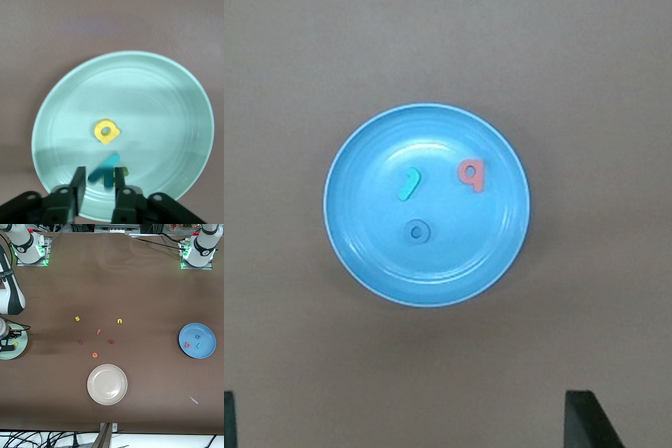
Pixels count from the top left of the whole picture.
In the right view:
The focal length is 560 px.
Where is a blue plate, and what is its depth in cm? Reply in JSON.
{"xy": [361, 258], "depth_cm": 55.1}
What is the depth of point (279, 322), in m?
0.57
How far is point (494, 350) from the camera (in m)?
0.58
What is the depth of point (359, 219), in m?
0.55
